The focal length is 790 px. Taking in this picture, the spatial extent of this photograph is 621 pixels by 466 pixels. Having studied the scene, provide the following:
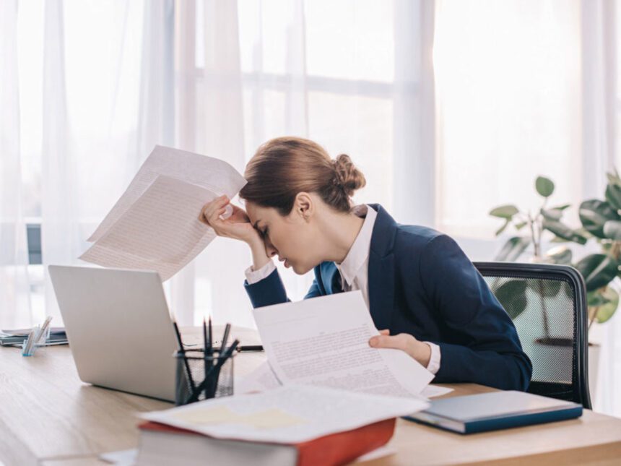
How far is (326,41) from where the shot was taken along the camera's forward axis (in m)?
3.02

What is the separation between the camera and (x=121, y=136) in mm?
2676

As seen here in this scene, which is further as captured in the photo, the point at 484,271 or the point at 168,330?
the point at 484,271

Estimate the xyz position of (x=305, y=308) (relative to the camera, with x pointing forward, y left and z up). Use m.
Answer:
(0.98, 0.01, -0.09)

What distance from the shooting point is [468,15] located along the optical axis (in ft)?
10.7

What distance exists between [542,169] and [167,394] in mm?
2742

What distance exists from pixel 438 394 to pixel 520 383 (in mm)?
239

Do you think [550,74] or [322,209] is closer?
[322,209]

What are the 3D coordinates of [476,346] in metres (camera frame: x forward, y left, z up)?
(1.27, -0.27, -0.18)

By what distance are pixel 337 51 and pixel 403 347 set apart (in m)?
2.16

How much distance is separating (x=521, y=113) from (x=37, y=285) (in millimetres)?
2090

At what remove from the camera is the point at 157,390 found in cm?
103

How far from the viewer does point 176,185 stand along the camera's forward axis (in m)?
1.25

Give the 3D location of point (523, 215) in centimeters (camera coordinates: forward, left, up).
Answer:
(340, -92, 7)

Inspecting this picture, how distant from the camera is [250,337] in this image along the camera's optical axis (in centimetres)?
165

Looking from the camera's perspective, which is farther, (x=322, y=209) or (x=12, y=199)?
(x=12, y=199)

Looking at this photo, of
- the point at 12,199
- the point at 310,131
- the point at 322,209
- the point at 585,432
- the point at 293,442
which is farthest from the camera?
the point at 310,131

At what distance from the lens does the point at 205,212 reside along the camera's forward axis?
1.31 m

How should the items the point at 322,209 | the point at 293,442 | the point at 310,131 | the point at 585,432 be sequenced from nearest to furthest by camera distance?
1. the point at 293,442
2. the point at 585,432
3. the point at 322,209
4. the point at 310,131

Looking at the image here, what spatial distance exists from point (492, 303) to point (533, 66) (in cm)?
236

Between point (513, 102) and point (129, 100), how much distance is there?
164 centimetres

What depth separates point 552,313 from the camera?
147 centimetres

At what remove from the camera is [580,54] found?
3.45 m
